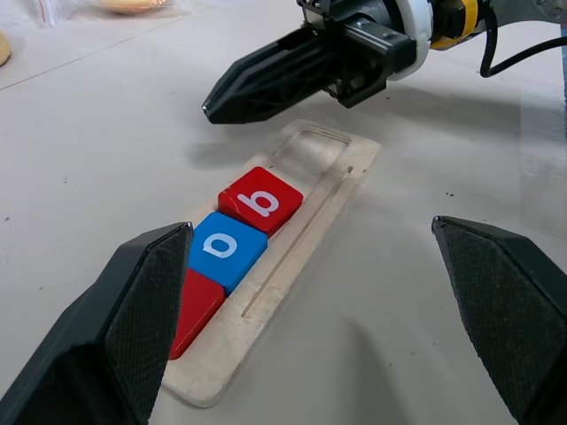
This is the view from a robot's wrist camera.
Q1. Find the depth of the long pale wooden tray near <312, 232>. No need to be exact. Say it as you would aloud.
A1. One hundred seventy millimetres.

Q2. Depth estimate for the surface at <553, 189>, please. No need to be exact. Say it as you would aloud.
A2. Two hundred five millimetres.

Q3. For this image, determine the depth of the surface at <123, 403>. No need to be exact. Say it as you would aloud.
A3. Sixty-three millimetres.

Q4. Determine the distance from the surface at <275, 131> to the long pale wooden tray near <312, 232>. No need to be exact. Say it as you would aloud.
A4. Ninety-five millimetres.

